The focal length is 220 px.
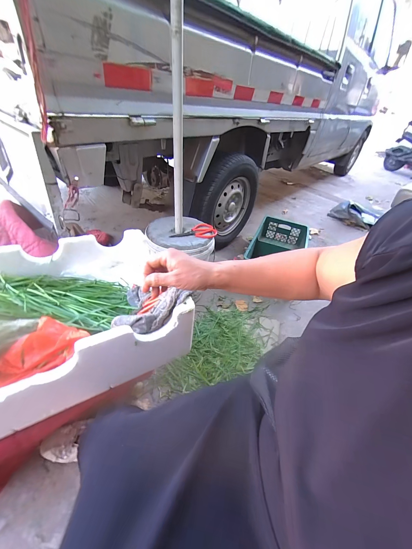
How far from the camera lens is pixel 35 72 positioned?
507mm

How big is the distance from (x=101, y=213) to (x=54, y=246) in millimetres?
1247

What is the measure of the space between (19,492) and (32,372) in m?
0.491

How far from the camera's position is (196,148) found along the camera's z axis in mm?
990

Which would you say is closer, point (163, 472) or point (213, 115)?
point (163, 472)

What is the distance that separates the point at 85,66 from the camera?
569mm

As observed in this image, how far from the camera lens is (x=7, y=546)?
527mm

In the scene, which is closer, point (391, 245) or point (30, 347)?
point (391, 245)

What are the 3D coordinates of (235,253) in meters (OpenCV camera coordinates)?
(0.212, -0.152, 1.586)

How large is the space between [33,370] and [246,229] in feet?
5.620

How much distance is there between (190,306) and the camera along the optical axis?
489 millimetres

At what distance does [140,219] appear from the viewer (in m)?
1.739

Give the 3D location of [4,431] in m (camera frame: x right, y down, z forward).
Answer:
(-0.361, 0.281, 0.398)

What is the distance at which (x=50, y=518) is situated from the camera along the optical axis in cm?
56.3

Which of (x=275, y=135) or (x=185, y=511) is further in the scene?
(x=275, y=135)

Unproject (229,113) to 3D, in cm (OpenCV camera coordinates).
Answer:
(10.7, -73.6, 101.8)

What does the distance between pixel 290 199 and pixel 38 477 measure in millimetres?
2659

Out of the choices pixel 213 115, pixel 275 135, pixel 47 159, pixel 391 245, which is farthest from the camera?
pixel 275 135

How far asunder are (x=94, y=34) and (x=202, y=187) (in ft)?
2.159

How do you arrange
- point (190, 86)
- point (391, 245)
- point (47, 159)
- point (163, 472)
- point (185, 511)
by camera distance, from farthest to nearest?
point (190, 86), point (47, 159), point (163, 472), point (185, 511), point (391, 245)

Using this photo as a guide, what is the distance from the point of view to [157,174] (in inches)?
65.97

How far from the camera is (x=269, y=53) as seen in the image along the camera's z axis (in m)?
1.021

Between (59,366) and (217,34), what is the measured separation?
112.7 cm
